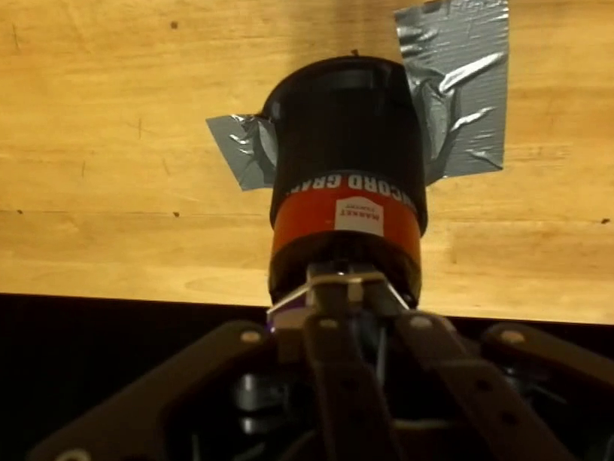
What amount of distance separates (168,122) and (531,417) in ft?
0.934

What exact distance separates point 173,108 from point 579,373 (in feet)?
0.873

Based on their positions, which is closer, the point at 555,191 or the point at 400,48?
the point at 400,48

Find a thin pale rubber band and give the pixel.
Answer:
(290, 297)

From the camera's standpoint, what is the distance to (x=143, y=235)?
0.440 m

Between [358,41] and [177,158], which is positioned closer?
[358,41]

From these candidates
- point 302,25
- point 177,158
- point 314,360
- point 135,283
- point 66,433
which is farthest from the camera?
point 135,283

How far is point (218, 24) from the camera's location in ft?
0.896

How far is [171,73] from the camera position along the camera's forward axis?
301 mm

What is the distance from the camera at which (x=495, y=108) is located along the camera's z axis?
1.014ft

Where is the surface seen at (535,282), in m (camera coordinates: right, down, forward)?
(0.175, 0.040, 0.452)

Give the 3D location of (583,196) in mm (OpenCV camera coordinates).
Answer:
(170, -21, 366)

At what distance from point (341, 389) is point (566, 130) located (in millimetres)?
275

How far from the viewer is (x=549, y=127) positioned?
1.048 feet

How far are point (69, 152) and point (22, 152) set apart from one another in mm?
35

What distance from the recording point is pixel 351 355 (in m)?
0.111

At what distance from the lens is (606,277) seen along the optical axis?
0.441m

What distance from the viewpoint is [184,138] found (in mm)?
343
